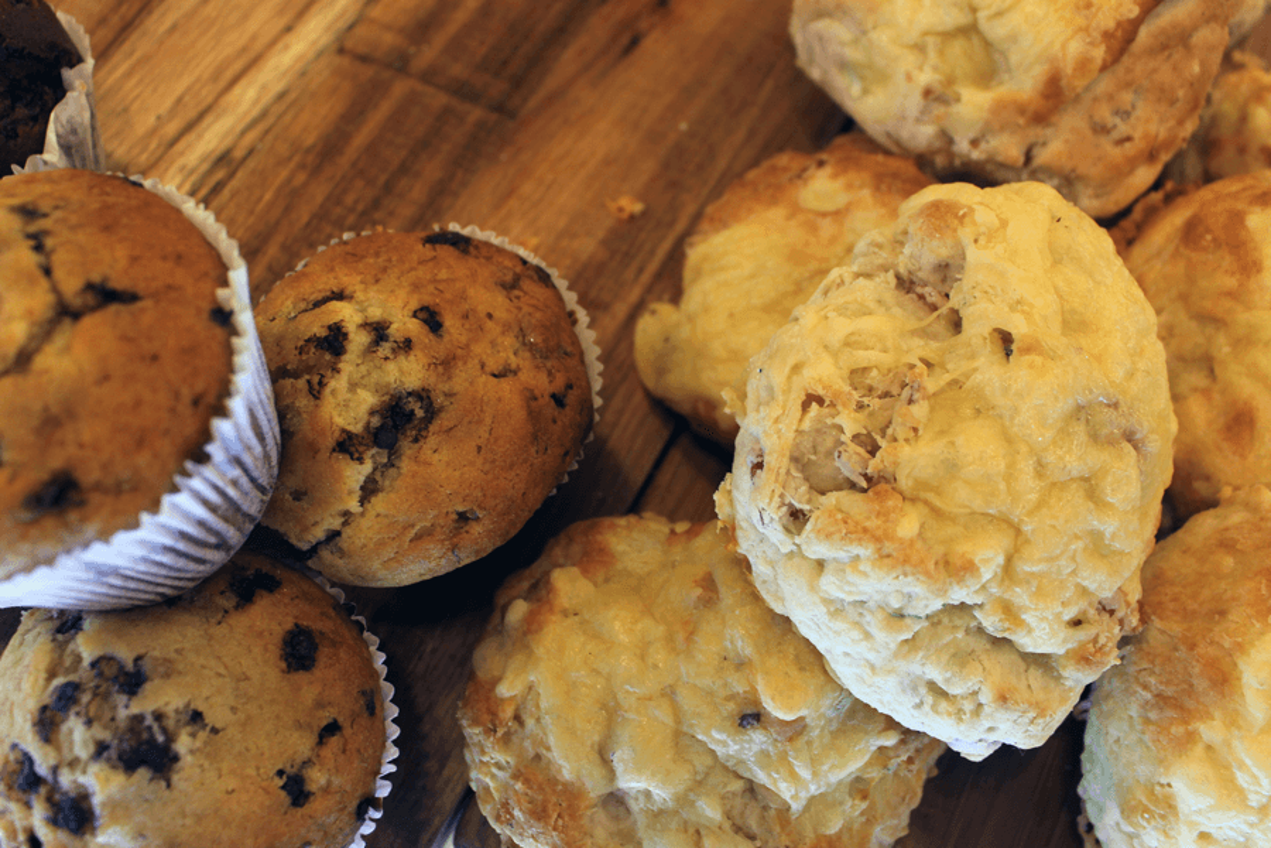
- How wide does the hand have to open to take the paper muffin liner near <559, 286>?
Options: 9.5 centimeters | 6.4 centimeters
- 6.4 centimeters
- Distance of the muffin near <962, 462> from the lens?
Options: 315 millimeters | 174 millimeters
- 174 millimeters
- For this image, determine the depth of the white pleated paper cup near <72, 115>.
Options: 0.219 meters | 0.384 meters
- 0.219 meters
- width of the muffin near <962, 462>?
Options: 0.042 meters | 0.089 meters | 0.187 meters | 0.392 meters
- 0.089 meters
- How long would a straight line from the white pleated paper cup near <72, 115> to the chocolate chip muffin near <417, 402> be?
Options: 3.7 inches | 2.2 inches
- 3.7 inches
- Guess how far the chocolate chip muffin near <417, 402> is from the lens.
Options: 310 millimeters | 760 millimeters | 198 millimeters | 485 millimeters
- 198 millimeters
